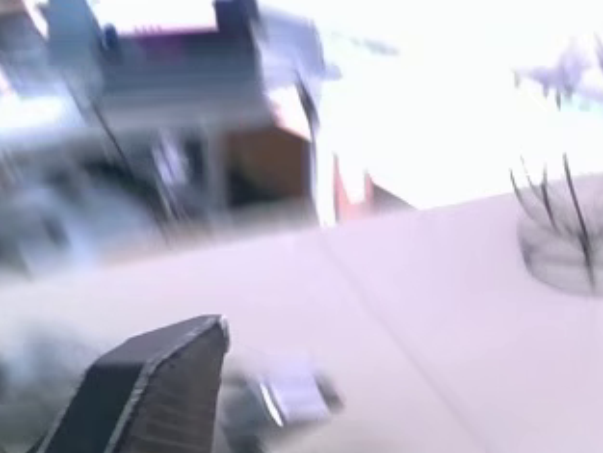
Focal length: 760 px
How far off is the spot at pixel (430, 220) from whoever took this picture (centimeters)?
It's 76.7 centimeters away.
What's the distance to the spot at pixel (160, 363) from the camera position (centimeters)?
Estimated at 7.8 centimeters.
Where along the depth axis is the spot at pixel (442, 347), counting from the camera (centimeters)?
The depth is 56.6 centimeters.
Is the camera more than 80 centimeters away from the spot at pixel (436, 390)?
nope
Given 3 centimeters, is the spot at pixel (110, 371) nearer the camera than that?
nope
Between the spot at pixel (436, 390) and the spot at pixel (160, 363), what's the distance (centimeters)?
About 45.7 centimeters apart.
